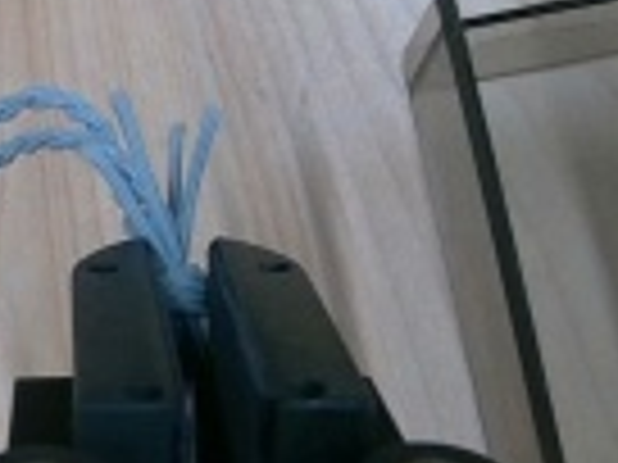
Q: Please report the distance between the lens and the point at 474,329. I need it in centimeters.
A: 19.0 centimetres
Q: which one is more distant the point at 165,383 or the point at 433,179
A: The point at 433,179
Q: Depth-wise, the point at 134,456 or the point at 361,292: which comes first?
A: The point at 134,456
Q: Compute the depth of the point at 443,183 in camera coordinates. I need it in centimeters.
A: 19.3 centimetres
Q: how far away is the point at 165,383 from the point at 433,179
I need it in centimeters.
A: 12.4 centimetres
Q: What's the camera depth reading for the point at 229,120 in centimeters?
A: 18.7 centimetres
